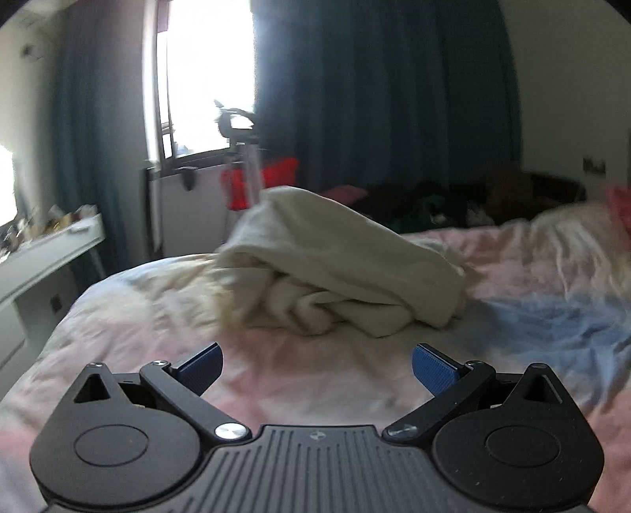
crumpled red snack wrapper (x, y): no crumpled red snack wrapper in this image
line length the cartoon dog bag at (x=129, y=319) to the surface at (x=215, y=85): no cartoon dog bag in view
distant one of the surface at (x=266, y=294), the surface at (x=180, y=189): the surface at (x=180, y=189)
